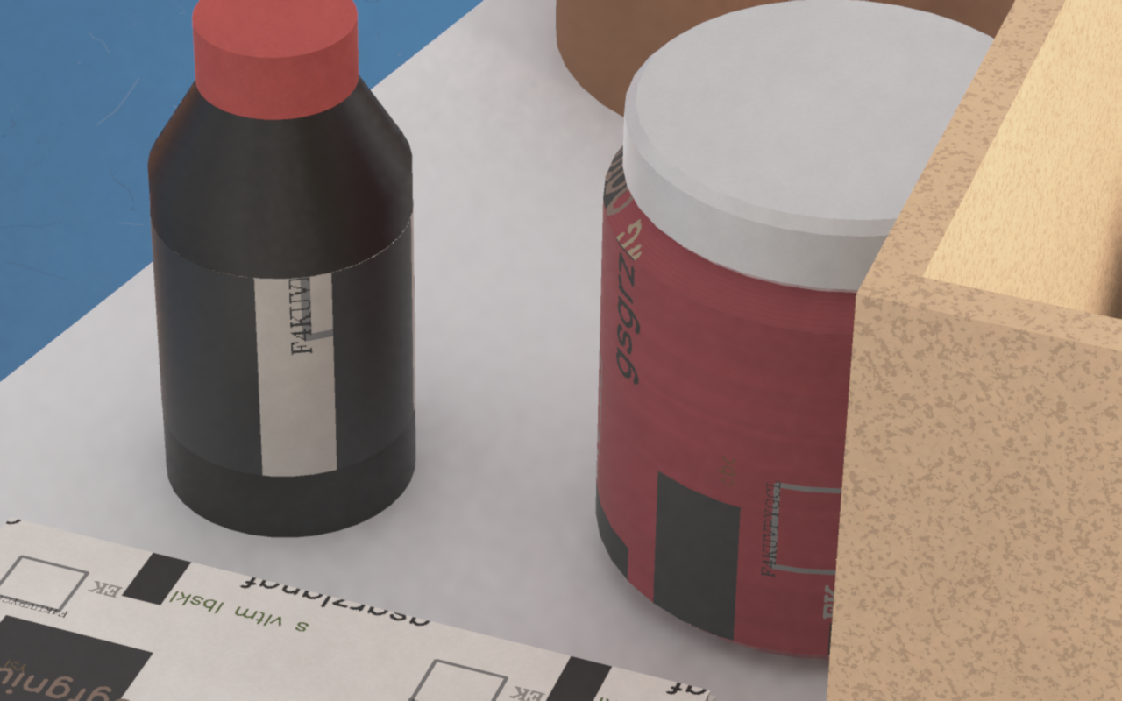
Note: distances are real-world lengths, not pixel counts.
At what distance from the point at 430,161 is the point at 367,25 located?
4.199 ft

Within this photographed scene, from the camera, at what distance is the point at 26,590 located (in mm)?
656

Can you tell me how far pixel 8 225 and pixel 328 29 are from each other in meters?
1.274

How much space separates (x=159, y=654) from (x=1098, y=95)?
233mm

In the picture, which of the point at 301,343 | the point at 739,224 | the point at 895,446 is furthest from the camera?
the point at 301,343

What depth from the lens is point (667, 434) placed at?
2.151 feet

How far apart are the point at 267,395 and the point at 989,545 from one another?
303 millimetres

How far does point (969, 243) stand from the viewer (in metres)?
0.411

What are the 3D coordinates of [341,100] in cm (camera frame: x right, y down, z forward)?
(-4.0, -4.6, 66.5)

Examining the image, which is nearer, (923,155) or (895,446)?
(895,446)

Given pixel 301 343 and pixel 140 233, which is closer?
pixel 301 343

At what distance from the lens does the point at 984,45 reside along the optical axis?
2.189ft

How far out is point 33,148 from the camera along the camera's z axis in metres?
1.973

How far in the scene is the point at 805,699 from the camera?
0.668 metres

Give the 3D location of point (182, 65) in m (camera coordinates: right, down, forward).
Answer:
(-0.212, -0.160, 2.045)

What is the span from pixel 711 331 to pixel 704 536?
4.5cm

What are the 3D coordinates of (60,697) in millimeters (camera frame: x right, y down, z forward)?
(-86, 60, 632)

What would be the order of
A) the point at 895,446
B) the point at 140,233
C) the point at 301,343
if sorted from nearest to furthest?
the point at 895,446, the point at 301,343, the point at 140,233

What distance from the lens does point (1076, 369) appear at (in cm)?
38.2

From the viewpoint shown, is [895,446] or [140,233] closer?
[895,446]

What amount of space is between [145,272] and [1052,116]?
1.191ft

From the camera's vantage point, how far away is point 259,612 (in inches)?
25.65

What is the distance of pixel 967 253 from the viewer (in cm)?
41.1
